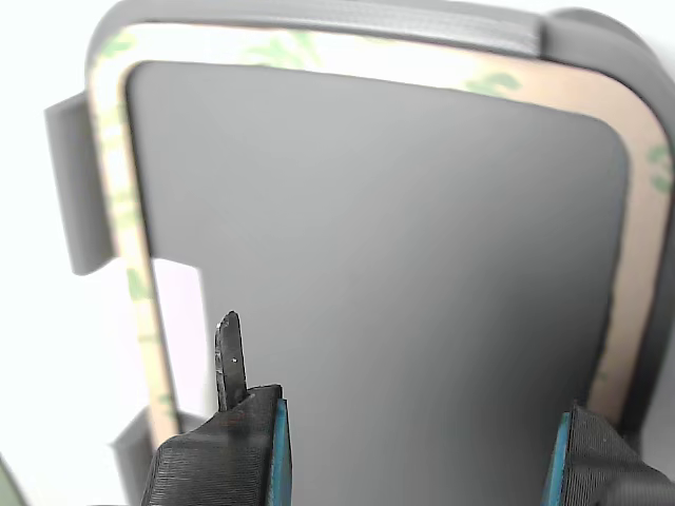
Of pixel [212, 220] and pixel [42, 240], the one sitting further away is pixel [42, 240].
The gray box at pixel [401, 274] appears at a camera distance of 0.196 metres.
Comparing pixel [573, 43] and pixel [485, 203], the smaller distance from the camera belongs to pixel [573, 43].
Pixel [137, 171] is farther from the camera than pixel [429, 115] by 0.035 metres.
